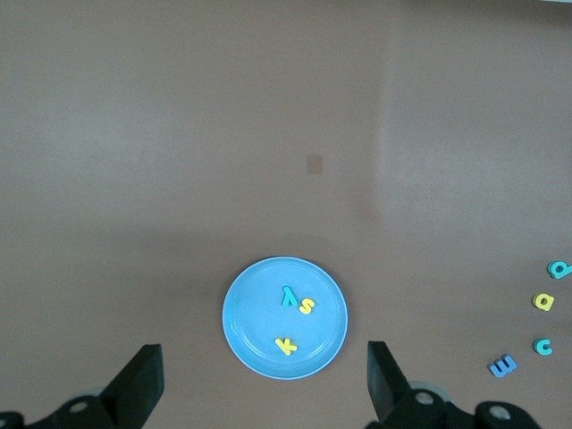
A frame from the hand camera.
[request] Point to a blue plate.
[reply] (x=255, y=322)
